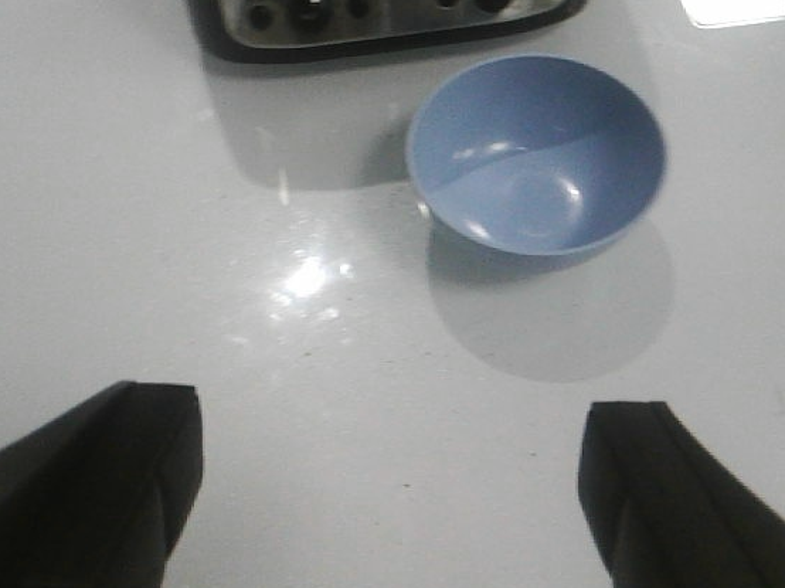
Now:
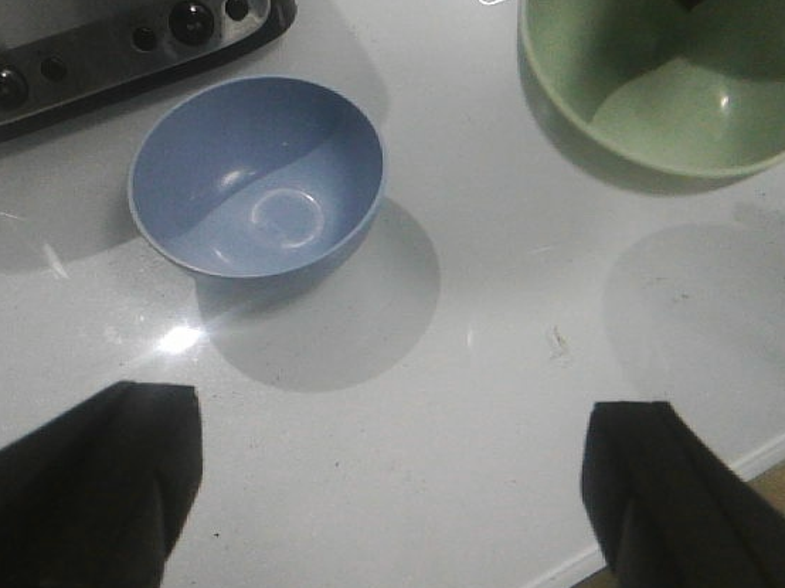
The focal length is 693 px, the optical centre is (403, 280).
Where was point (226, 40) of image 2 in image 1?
[518, 13]
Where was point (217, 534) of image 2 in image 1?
[407, 486]
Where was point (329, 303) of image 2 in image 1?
[556, 297]
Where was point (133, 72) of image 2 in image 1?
[424, 25]
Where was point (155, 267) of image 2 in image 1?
[398, 214]
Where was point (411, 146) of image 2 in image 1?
[675, 162]
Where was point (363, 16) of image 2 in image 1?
[652, 17]
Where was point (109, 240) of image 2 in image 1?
[356, 179]
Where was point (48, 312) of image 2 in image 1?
[297, 229]
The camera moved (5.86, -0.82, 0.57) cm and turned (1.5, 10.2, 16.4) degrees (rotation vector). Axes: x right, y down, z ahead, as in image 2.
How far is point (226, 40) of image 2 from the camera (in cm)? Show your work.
Same point in image 1: (518, 13)
Lens distortion: small
With the camera's turn undone = (518, 13) rotated by (-1.5, -10.2, -16.4) degrees = (319, 31)
Parallax in x = 319 - 226 = 93 px
Pixels from centre = 319 - 403 = -84 px
Depth = (focal length * move right - pixels from centre * move ahead) / parallax = (693 * 5.86 - (-84) * 0.57) / 93 = (4060.98 - (-47.88)) / 93 = 4108.86 / 93 = 44.2 cm
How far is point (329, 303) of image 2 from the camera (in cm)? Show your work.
Same point in image 1: (556, 297)
Lens distortion: small
With the camera's turn undone = (556, 297) rotated by (-1.5, -10.2, -16.4) degrees = (433, 289)
Parallax in x = 433 - 329 = 104 px
Pixels from centre = 433 - 403 = 30 px
Depth = (focal length * move right - pixels from centre * move ahead) / parallax = (693 * 5.86 - 30 * 0.57) / 104 = (4060.98 - 17.1) / 104 = 4043.88 / 104 = 38.9 cm
